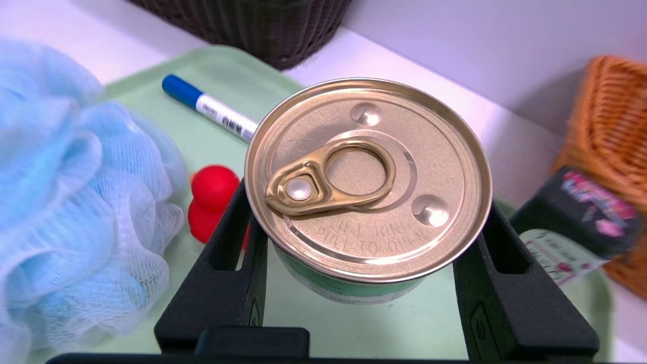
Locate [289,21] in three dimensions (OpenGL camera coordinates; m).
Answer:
(-0.030, 0.136, -0.273)

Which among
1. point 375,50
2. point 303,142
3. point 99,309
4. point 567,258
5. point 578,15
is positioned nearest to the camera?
point 303,142

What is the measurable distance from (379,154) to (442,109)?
0.028m

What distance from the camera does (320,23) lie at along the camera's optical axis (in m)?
0.321

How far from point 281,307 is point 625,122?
0.338m

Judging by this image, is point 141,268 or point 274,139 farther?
point 141,268

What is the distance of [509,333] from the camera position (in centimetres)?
7.0

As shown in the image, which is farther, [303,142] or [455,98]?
[455,98]

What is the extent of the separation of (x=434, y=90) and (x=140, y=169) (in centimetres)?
31.8

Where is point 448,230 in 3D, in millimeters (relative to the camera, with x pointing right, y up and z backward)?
(33, -12, -87)

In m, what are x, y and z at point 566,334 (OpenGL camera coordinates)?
(0.050, -0.032, -0.068)

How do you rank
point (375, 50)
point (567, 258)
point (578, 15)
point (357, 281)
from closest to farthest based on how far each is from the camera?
point (357, 281)
point (567, 258)
point (578, 15)
point (375, 50)

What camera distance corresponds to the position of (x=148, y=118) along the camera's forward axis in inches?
10.00

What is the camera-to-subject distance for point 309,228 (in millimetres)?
88

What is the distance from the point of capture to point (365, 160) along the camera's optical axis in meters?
0.099

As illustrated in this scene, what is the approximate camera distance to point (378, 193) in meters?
0.091

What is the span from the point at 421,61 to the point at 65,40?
36.8 centimetres

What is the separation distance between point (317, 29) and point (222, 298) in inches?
12.11

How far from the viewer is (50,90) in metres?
0.114

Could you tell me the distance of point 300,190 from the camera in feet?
0.301

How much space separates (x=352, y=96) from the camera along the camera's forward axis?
0.112m

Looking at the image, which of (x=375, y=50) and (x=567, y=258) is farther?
(x=375, y=50)

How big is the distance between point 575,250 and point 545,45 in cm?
24.7
